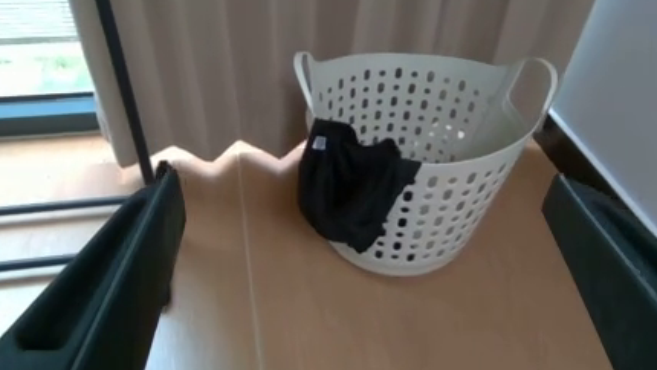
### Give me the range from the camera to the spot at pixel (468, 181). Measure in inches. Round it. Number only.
32

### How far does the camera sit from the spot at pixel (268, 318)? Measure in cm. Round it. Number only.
89

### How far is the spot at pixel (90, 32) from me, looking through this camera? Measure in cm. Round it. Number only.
97

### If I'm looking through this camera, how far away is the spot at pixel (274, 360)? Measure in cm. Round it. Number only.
83

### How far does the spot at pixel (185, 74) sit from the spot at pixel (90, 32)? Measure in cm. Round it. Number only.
19

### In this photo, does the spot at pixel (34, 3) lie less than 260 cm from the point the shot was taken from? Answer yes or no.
Yes

